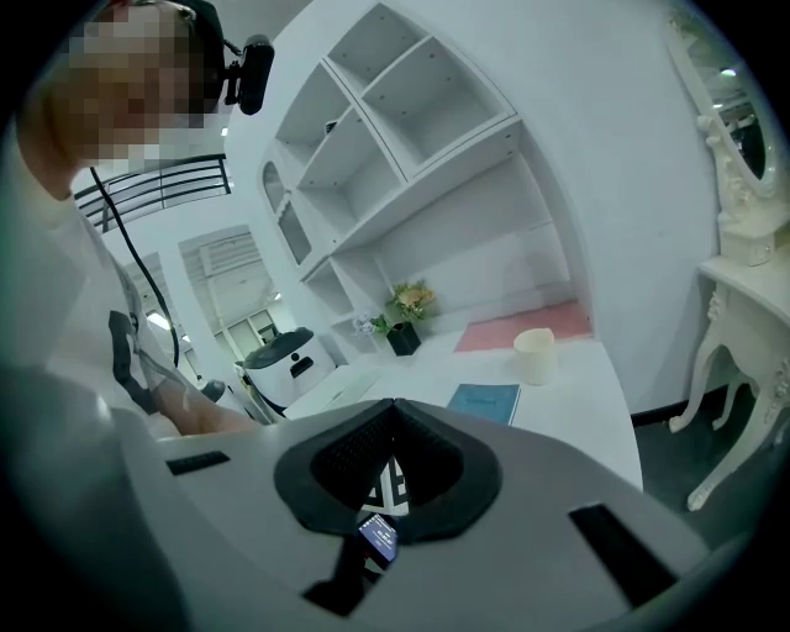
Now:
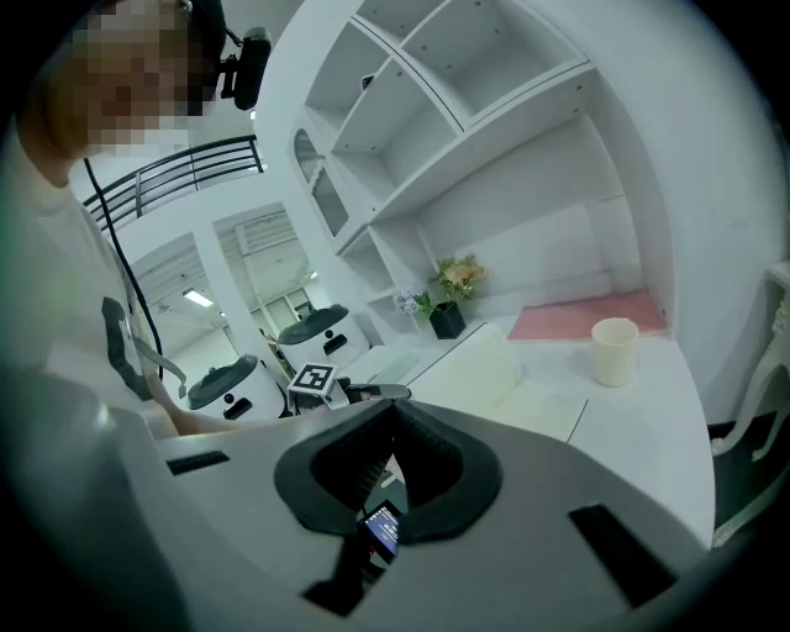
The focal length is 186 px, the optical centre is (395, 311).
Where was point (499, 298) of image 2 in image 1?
[448, 316]
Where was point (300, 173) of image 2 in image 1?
[267, 201]
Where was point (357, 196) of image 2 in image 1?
[320, 229]
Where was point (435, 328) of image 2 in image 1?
[393, 347]
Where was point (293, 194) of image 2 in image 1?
[259, 220]
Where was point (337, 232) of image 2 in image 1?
[301, 261]
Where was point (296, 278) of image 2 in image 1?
[260, 299]
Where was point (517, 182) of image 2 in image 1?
[458, 216]
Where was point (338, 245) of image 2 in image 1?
[303, 272]
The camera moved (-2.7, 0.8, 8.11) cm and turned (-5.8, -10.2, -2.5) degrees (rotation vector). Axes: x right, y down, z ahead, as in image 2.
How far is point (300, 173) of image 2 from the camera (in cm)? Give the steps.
Match in image 1: (267, 201)
Lens distortion: too large to triangulate
Estimated depth ~ 71.2 cm
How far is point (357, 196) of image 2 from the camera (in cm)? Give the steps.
Match in image 1: (320, 229)
Lens distortion: too large to triangulate
Estimated depth ~ 58.9 cm
